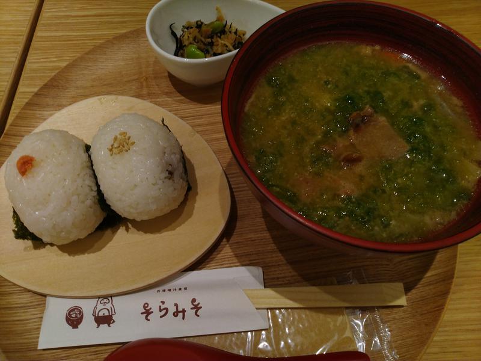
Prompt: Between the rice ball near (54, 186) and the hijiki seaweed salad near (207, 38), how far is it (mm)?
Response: About 163 millimeters

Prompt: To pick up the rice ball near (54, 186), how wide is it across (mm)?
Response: About 66 millimeters

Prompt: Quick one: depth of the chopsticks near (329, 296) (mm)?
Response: About 243 millimeters

